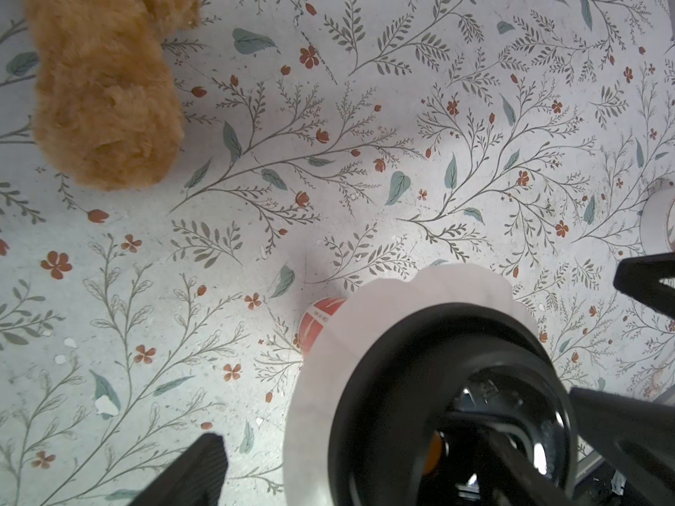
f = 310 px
Is the gripper going to be short of the brown plush toy seen at column 109, row 108 even after moving 3 inches in the direction it points? -> yes
Left or right of the claw is the brown plush toy seen at column 109, row 108? -> Left, that's it.
